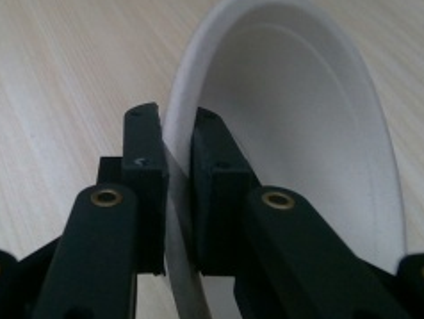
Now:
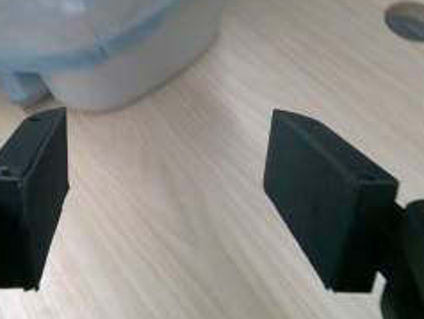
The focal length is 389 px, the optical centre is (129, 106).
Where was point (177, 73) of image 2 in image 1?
out of view
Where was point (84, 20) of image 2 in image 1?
out of view
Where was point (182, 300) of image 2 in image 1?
hidden
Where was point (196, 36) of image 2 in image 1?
out of view
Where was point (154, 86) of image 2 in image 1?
out of view
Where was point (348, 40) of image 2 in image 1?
out of view
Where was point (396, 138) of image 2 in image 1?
out of view
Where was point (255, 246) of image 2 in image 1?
[413, 159]
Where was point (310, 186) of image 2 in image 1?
on the gripper
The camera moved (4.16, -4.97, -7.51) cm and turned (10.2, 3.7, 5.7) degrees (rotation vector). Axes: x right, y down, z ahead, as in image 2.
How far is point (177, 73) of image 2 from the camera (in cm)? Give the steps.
Same point in image 1: out of view, so can't triangulate
Depth by eye ≈ 33.6 cm
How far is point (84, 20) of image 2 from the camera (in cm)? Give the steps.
Same point in image 1: out of view, so can't triangulate
Depth by eye ≈ 20.6 cm
